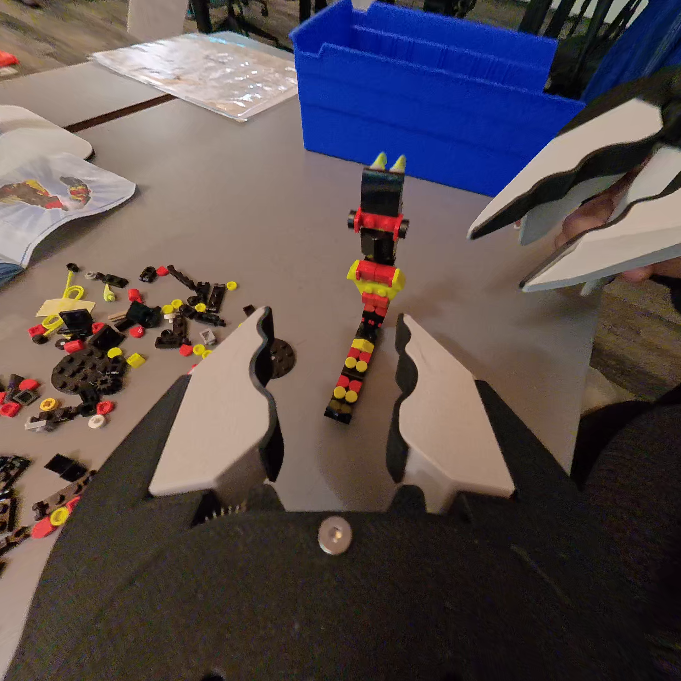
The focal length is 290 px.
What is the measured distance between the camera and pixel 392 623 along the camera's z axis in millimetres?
41

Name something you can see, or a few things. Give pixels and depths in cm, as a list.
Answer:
- black round plate (282, 359): 20.6 cm
- instruction booklet (44, 199): 25.2 cm
- blue bin (424, 110): 29.0 cm
- grey table (258, 206): 29.7 cm
- plastic bag (206, 73): 45.1 cm

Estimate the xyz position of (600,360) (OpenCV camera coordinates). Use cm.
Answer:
(101.6, 7.8, 111.8)

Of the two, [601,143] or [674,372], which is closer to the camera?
[601,143]

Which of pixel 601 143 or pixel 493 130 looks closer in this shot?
pixel 601 143

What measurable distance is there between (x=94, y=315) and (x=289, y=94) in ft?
1.434

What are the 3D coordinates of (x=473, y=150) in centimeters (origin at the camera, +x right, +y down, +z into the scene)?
(14.3, -20.5, 30.8)

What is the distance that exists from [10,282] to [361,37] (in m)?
0.508

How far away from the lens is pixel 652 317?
127.0cm

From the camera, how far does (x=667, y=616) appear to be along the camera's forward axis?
0.381 feet

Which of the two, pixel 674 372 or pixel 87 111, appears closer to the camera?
pixel 87 111

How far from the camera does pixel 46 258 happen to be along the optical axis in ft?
0.770

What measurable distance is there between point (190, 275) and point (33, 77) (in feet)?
1.471

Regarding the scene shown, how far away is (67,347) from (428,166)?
382 millimetres

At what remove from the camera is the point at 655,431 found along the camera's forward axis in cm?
18.4

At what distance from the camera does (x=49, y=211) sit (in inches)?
9.61

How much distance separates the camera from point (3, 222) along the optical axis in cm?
23.5

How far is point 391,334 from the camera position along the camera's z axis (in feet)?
0.751
